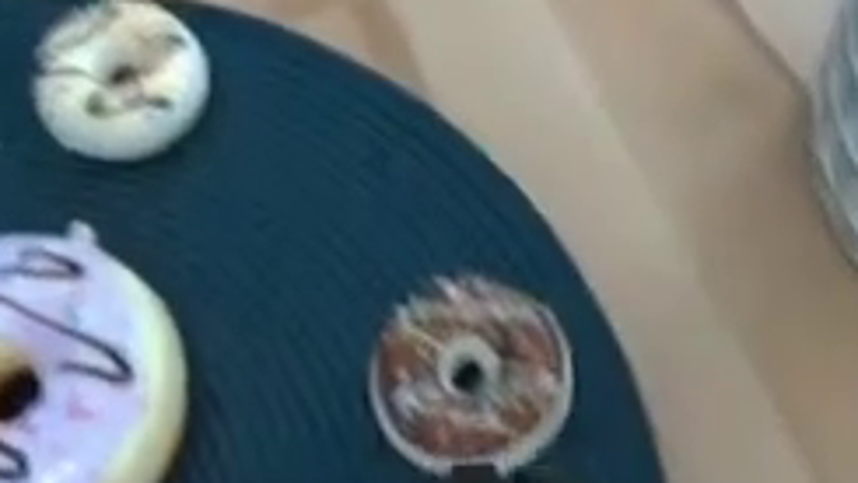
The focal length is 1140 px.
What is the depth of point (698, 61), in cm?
33.1
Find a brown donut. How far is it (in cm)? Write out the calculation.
Position in the image: (474, 355)
Edge pixels: (372, 374), (572, 374)
Size in the image = 572 - 372 = 200 px
True size: about 4.8 cm
Depth = focal length * true size / size in the image = 1140 * 4.8 / 200 = 27.4 cm
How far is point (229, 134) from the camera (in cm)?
32.8
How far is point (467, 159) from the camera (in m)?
0.32
